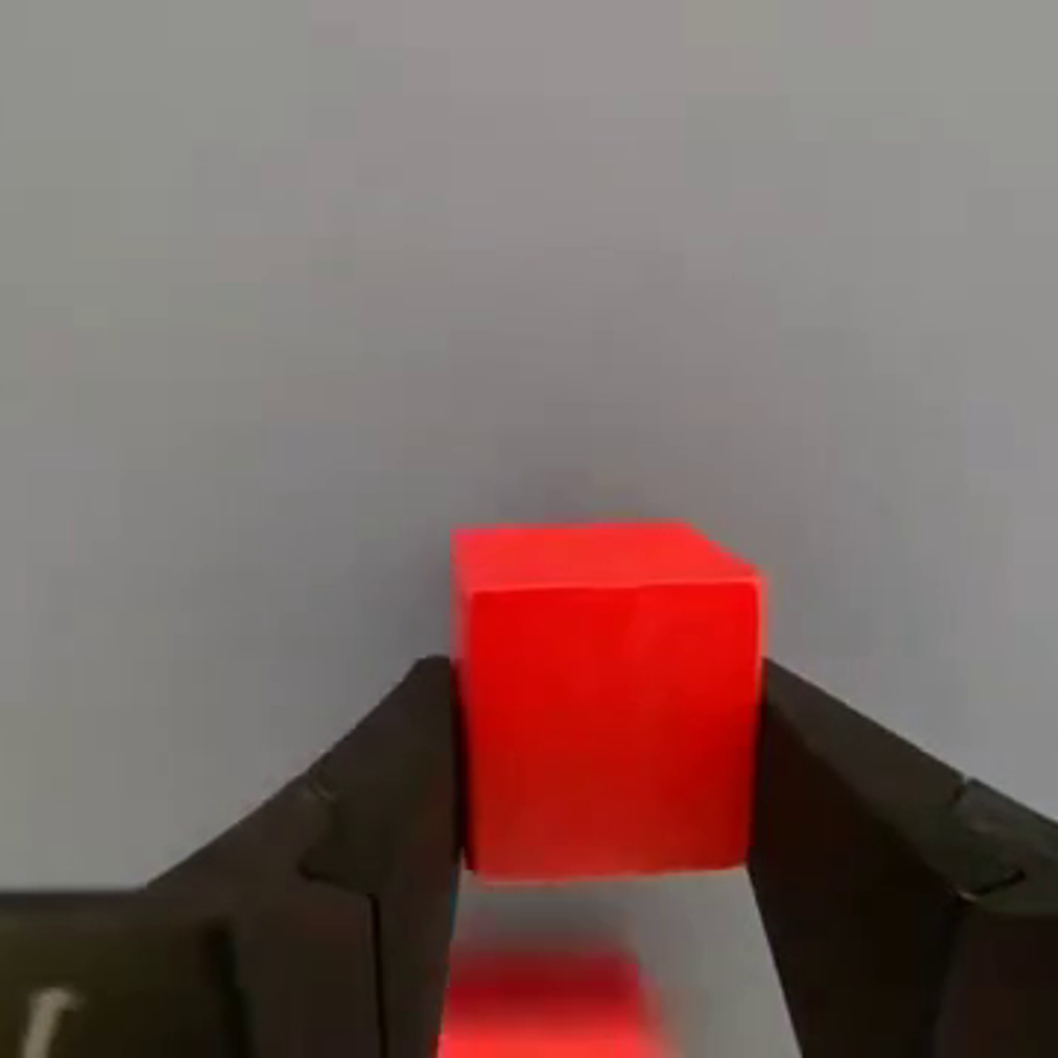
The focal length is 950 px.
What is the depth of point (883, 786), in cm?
7.3
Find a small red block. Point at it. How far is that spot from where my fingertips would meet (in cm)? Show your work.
Where the fingertips would meet: pixel (591, 696), depth ~ 10.9 cm
Small red block: pixel (606, 700), depth ~ 8.9 cm
Ahead = object depth - fingertip depth = 8.9 - 10.9 = -2.0 cm
Right of the fingertips ~ -0.1 cm
Down from the fingertips ~ -0.3 cm
Distance = sqrt(ahead**2 + right**2 + down**2) = sqrt((-2.0)**2 + (-0.1)**2 + (-0.3)**2) = 2.0 cm
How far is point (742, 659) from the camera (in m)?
0.090
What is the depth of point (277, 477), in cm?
12.4
